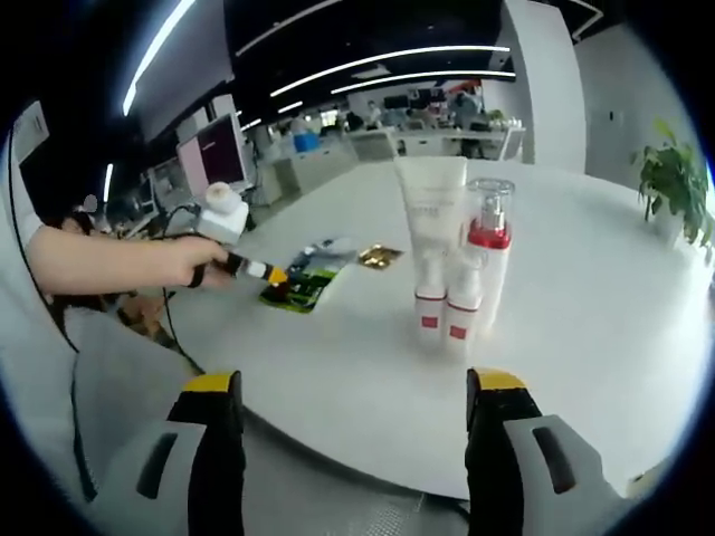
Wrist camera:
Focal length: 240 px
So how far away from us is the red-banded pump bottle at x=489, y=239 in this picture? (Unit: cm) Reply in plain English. The distance between the lens and the red-banded pump bottle at x=489, y=239 is 16.7 cm.
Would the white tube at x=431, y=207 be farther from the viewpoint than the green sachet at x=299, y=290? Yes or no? No
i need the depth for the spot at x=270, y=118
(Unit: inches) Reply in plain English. Seen from the camera, the spot at x=270, y=118 lies at a depth of 149.5 in.
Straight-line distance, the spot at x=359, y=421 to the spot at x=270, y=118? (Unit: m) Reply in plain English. The real-world distance between the spot at x=359, y=421 and the spot at x=270, y=118 is approximately 5.044 m.
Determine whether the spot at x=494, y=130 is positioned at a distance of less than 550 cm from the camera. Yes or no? Yes
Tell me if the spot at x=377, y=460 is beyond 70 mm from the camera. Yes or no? Yes
